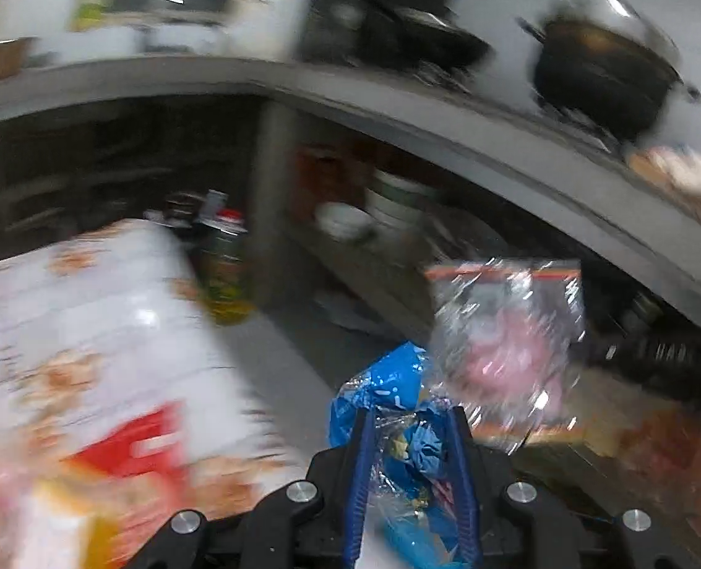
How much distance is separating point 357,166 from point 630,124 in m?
0.772

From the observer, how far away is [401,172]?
978 mm

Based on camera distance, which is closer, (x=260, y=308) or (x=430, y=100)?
(x=430, y=100)

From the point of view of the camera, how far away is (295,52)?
1.201 meters

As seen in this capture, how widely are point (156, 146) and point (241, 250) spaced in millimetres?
564

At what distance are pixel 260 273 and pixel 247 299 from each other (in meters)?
0.099

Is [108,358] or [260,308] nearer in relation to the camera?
[108,358]

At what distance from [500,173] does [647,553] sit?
507 mm

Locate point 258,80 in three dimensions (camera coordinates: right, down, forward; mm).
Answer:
(-264, -559, 915)

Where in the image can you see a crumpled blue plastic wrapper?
(399, 402)

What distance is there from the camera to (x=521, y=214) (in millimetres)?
853

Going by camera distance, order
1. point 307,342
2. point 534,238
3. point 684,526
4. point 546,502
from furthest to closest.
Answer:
point 307,342
point 534,238
point 684,526
point 546,502

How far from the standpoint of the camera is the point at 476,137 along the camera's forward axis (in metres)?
0.458

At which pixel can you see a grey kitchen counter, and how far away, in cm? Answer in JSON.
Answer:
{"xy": [404, 112], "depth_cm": 54.8}

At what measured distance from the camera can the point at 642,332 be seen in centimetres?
67.1

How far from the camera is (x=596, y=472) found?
0.452 metres

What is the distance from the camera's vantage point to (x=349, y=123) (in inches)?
28.49

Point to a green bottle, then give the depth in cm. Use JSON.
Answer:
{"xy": [225, 273], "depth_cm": 106.8}

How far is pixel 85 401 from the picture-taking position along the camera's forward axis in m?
0.302

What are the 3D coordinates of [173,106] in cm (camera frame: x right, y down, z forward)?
(-62.5, -62.6, 111.3)

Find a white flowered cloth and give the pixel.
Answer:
[52,322]
